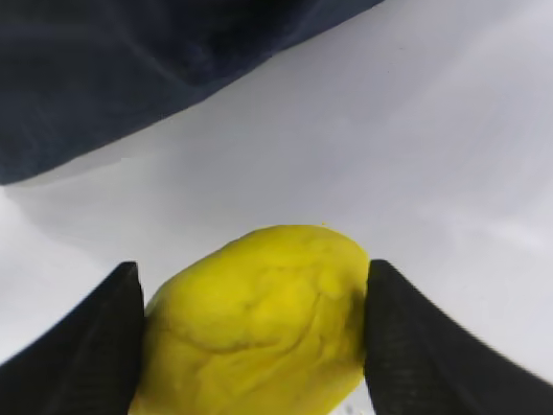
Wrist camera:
I'd like the distance from the camera to the spot at column 276, row 191. Tell me briefly. Looking through the camera, the spot at column 276, row 191 is about 0.206 m away.
I'd like the distance from the camera to the spot at column 297, row 14. Tell me briefly. Looking through the camera, the spot at column 297, row 14 is about 0.124 m away.
I'd like the distance from the camera to the lemon at pixel column 255, row 345. Tell me briefly. Looking through the camera, the lemon at pixel column 255, row 345 is about 0.109 m away.
